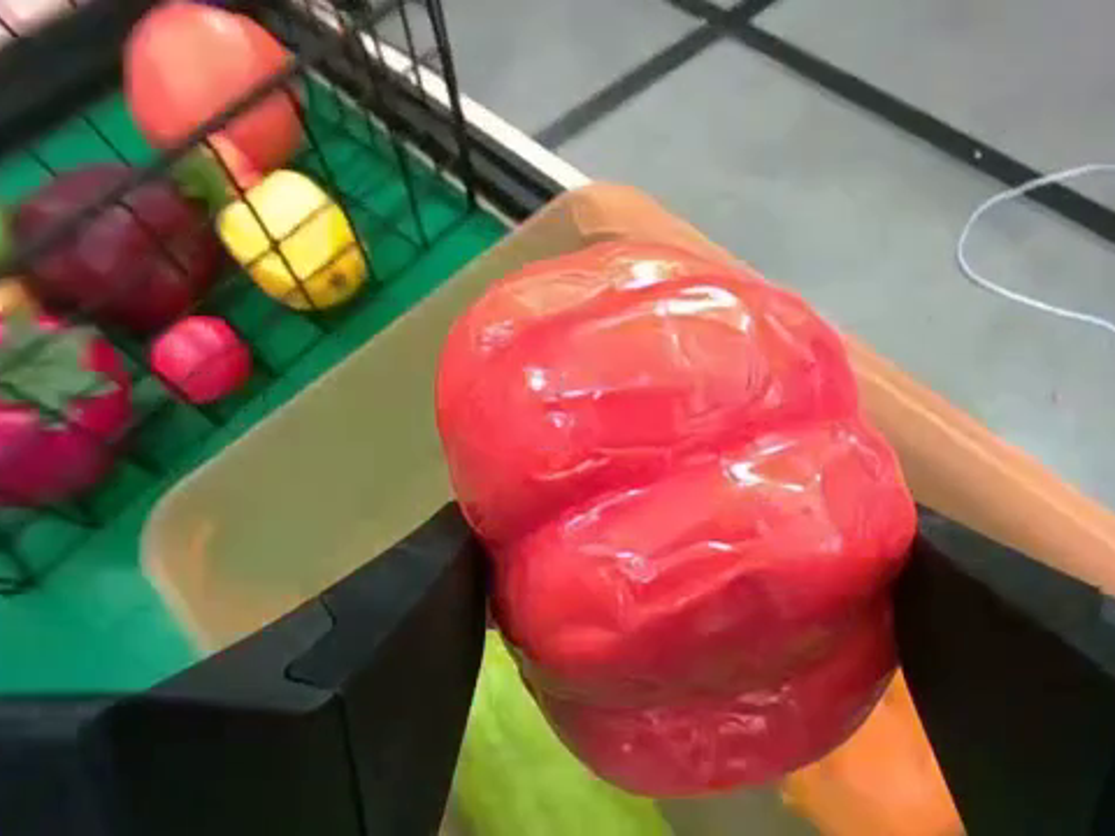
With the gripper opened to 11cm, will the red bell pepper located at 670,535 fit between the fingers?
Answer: yes
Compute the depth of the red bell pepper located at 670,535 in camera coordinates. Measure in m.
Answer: 0.08m
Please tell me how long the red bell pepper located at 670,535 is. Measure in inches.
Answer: 3in
